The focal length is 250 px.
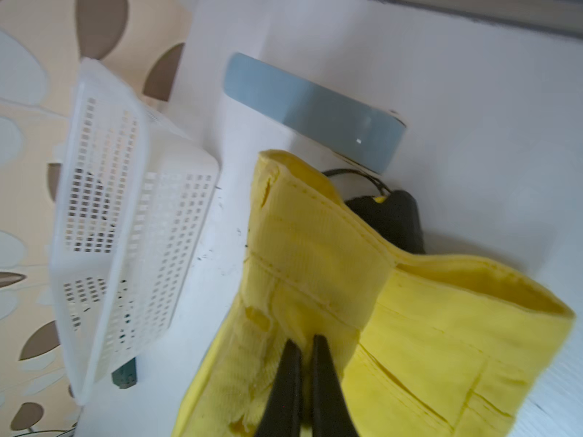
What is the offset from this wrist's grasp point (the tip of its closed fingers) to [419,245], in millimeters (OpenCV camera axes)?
(81, -32, 61)

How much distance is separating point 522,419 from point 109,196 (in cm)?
56.3

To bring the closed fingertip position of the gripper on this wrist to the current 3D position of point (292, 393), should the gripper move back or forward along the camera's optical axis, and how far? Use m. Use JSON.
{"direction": "back", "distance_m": 0.028}

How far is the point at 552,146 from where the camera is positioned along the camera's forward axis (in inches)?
4.92

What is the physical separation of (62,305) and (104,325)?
0.196 meters

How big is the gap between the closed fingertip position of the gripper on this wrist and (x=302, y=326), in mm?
13

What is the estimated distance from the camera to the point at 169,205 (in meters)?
0.269

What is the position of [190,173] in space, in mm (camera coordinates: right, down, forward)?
(-109, -46, 271)

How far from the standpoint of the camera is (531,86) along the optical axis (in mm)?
131

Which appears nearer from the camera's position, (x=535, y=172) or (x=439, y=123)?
(x=535, y=172)

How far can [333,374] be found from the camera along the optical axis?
0.240 feet

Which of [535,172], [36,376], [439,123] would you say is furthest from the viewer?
[36,376]

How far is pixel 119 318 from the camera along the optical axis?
28.7cm

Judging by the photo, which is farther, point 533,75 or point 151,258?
point 151,258

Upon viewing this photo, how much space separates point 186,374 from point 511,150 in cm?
41.2

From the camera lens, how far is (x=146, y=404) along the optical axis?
1.345 ft

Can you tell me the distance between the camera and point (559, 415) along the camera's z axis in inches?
4.81

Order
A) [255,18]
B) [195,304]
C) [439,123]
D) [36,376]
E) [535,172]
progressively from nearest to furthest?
[535,172] < [439,123] < [255,18] < [195,304] < [36,376]

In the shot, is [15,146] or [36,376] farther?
[36,376]

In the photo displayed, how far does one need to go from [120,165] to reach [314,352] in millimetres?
474

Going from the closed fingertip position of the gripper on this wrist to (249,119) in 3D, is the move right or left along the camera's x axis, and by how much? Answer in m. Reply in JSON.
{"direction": "left", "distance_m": 0.049}

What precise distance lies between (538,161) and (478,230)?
0.150 feet

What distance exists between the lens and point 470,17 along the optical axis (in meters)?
0.149

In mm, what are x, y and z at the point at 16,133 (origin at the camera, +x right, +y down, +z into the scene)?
(-370, -108, 345)

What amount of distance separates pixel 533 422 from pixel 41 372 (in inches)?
31.71

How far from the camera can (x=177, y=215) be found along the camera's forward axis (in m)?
0.284

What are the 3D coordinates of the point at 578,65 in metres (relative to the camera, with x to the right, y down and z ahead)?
(0.150, -0.075, 0.119)
